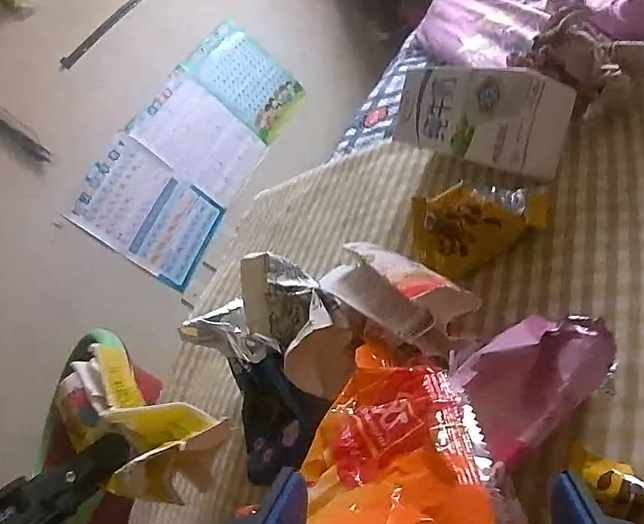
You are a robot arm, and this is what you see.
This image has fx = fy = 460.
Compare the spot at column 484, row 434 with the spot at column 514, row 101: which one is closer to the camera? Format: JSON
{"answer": "spot at column 484, row 434"}

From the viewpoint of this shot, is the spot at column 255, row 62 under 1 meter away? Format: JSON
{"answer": false}

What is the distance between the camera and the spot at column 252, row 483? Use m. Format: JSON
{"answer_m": 0.233}

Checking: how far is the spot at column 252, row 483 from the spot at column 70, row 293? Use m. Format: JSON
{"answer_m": 1.492}

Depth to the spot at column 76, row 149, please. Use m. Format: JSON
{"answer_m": 1.506}

